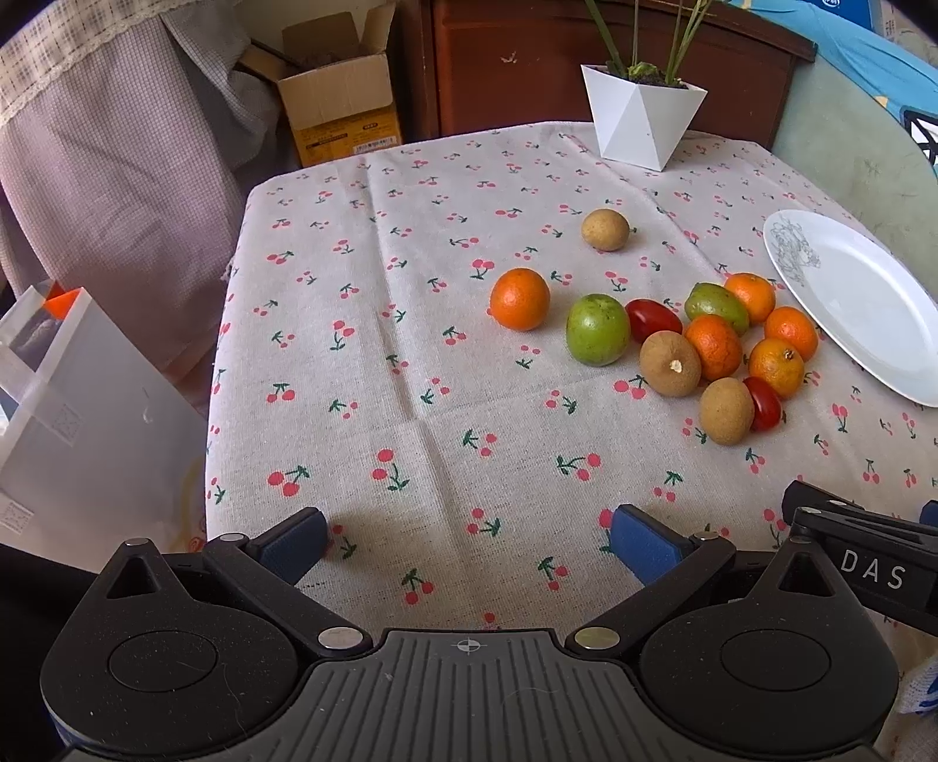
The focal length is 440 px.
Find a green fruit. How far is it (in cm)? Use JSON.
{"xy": [597, 321], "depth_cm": 17.8}
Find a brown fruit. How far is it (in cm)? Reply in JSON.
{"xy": [669, 363], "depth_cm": 17.2}
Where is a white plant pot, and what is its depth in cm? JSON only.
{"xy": [639, 122], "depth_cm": 28.9}
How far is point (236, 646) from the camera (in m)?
0.053
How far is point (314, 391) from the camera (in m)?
0.190
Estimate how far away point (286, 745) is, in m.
0.037
